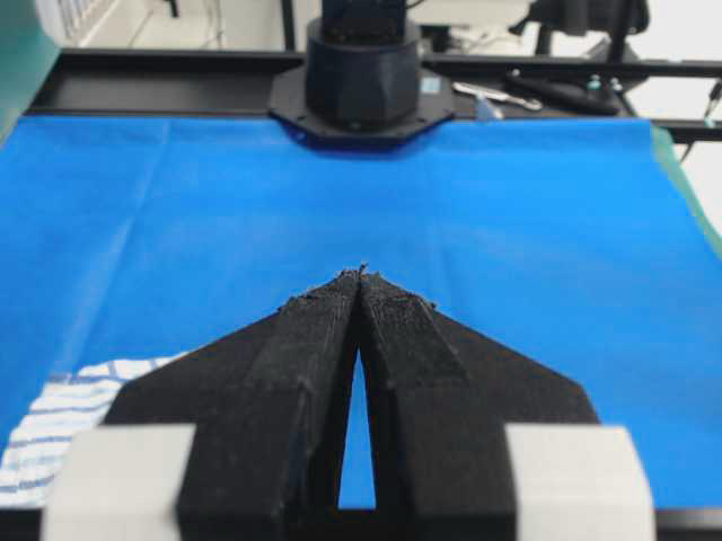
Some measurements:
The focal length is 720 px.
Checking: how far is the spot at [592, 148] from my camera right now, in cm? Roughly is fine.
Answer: Roughly 77 cm from the viewpoint.
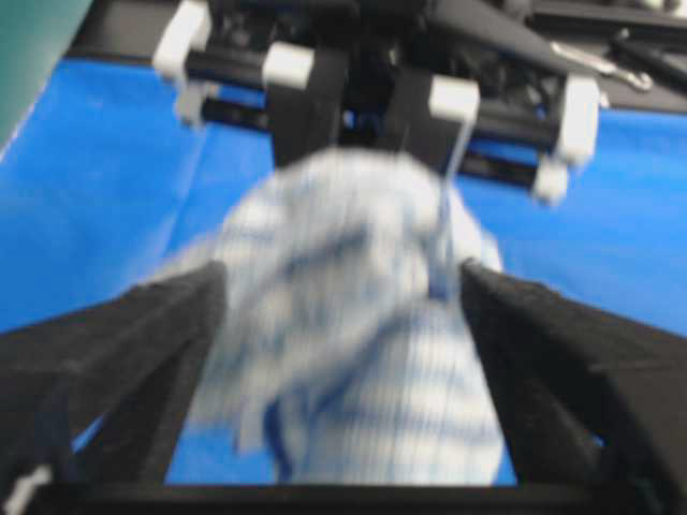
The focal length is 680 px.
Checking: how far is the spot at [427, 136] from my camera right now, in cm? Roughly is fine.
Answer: Roughly 22 cm from the viewpoint.
